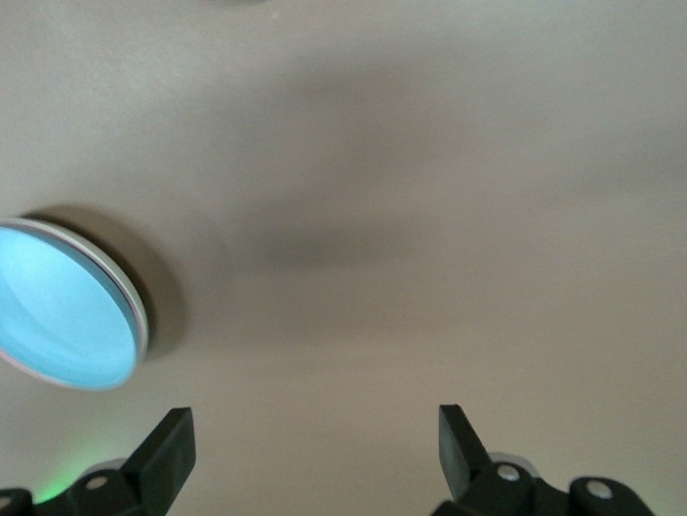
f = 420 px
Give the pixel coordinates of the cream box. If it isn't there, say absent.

absent

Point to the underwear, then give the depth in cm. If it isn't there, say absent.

absent

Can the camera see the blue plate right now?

yes

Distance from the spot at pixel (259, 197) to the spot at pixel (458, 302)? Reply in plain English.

Roughly 19.3 centimetres.

